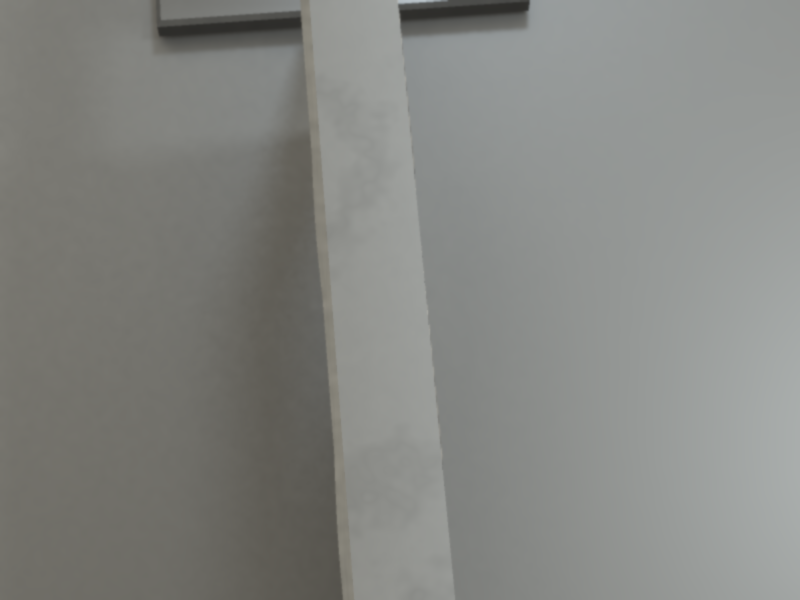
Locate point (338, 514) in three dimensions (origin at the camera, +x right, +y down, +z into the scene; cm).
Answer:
(-1.9, 6.8, 56.2)

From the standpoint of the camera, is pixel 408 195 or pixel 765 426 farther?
pixel 765 426

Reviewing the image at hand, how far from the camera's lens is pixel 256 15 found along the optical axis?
75.8cm

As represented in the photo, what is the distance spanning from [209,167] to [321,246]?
174mm

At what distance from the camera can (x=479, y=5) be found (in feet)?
2.502

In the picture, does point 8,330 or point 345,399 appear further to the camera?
point 8,330

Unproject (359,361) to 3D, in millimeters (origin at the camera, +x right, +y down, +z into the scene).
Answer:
(-12, 18, 525)

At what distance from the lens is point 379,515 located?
1.664 feet

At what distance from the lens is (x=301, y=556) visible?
0.681 m

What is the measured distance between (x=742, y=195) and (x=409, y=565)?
0.986 feet

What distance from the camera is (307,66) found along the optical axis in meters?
0.617

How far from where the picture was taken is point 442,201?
738 millimetres

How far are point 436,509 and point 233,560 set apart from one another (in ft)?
0.627

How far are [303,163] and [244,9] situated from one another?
73mm

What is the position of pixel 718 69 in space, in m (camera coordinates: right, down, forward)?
(0.137, -0.099, 0.762)

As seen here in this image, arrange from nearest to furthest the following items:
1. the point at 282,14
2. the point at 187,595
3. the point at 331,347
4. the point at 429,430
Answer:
the point at 429,430 → the point at 331,347 → the point at 187,595 → the point at 282,14

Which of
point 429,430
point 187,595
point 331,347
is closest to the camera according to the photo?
point 429,430

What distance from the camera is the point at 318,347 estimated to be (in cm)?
71.3

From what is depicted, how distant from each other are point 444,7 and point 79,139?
0.541 feet

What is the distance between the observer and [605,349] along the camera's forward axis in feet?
2.341

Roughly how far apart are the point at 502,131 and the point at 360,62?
196mm

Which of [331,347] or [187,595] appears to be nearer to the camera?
[331,347]

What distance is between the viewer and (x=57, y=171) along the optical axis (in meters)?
0.742
